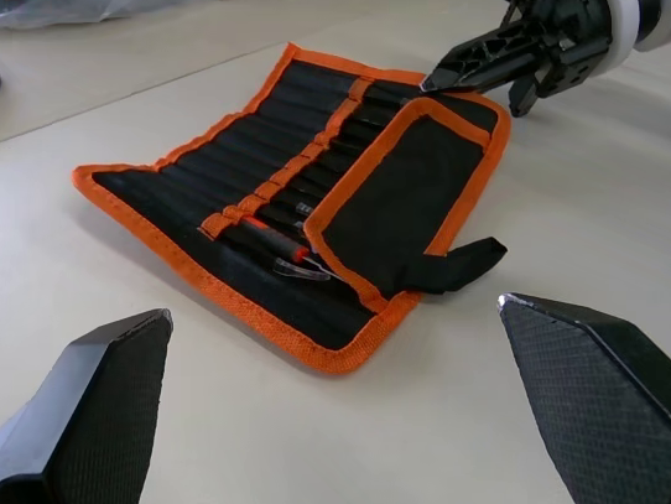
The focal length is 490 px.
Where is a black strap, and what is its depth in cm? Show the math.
Position in the image: (433, 274)
Edge pixels: (449, 253), (458, 289)
Span in pixels = sqrt((458 - 449)^2 + (289 - 253)^2) = 37 px
True span: about 1.8 cm
Depth = focal length * true span / span in pixels = 490 * 1.8 / 37 = 23.8 cm
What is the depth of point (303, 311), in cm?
20.7
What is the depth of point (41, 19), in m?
0.415
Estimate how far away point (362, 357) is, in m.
0.197
